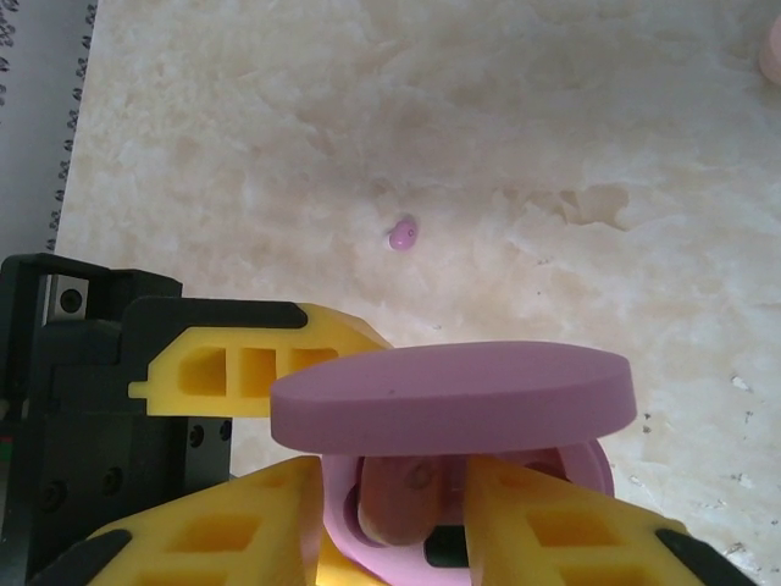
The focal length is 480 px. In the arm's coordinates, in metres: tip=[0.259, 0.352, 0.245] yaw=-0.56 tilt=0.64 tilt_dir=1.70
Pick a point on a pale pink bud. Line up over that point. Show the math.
Pale pink bud: pixel (393, 498)
Spot straight below the gripper: (394, 479)
Offset right in the image ~ 0.001 m
Offset up in the image ~ -0.002 m
Image right, in the arm's axes = (cos(yaw), sin(yaw)) = (cos(-0.56), sin(-0.56)) = (0.847, -0.531)
Image up, in the arm's axes = (-sin(yaw), cos(yaw)) = (0.531, 0.847)
Move = offset right * image right + offset up * image up = 0.001 * (0.847, -0.531) + (-0.002) * (0.531, 0.847) = (0.000, -0.002) m
New position = tip + move = (0.259, 0.352) + (0.000, -0.002) = (0.259, 0.350) m
Distance to move = sqrt(0.000**2 + (-0.002)**2) = 0.002 m
Lined up to begin with (within 0.02 m)? 0.002 < 0.02, so yes
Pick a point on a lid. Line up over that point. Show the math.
Lid: pixel (452, 396)
Spot straight below the gripper: (394, 479)
Offset right in the image ~ 0.020 m
Offset up in the image ~ 0.022 m
Image right, in the arm's axes = (cos(yaw), sin(yaw)) = (cos(-0.56), sin(-0.56)) = (0.847, -0.531)
Image up, in the arm's axes = (-sin(yaw), cos(yaw)) = (0.531, 0.847)
Move = offset right * image right + offset up * image up = 0.020 * (0.847, -0.531) + 0.022 * (0.531, 0.847) = (0.029, 0.008) m
New position = tip + move = (0.259, 0.352) + (0.029, 0.008) = (0.288, 0.360) m
Distance to move = sqrt(0.029**2 + 0.008**2) = 0.030 m
Lined up to begin with (within 0.02 m)? 0.030 >= 0.02, so no
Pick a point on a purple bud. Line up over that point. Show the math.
Purple bud: pixel (403, 233)
Spot straight below the gripper: (394, 479)
Offset right in the image ~ -0.095 m
Offset up in the image ~ 0.087 m
Image right, in the arm's axes = (cos(yaw), sin(yaw)) = (cos(-0.56), sin(-0.56)) = (0.847, -0.531)
Image up, in the arm's axes = (-sin(yaw), cos(yaw)) = (0.531, 0.847)
Move = offset right * image right + offset up * image up = -0.095 * (0.847, -0.531) + 0.087 * (0.531, 0.847) = (-0.034, 0.124) m
New position = tip + move = (0.259, 0.352) + (-0.034, 0.124) = (0.225, 0.476) m
Distance to move = sqrt((-0.034)**2 + 0.124**2) = 0.129 m
Lined up to begin with (within 0.02 m)? 0.129 >= 0.02, so no
